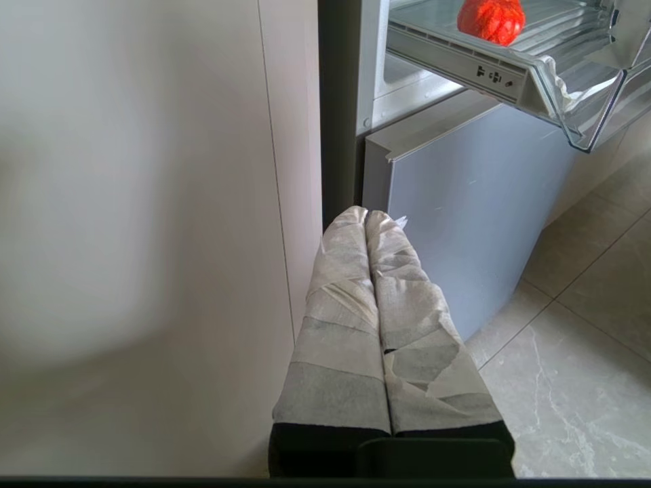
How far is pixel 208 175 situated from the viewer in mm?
448

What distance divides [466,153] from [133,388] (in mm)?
527

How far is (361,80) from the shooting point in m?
0.495

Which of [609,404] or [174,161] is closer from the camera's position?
[174,161]

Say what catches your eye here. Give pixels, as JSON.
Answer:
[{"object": "drawer", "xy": [569, 88]}]

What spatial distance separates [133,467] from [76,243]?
0.412m

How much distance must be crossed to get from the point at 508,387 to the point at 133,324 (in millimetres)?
1002

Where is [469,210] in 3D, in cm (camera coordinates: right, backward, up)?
(23.3, -71.9, 5.5)

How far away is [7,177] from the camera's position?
0.326 m

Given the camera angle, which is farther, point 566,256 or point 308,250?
point 566,256

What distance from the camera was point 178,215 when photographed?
0.450 m

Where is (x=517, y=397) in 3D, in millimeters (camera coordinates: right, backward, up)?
(493, -1134, -396)

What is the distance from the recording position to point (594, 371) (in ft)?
3.871

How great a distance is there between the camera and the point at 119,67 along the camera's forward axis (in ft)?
1.101

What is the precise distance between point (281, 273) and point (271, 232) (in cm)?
8.3

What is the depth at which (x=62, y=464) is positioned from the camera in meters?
0.532

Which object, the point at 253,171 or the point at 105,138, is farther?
the point at 253,171

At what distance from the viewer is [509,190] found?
791mm
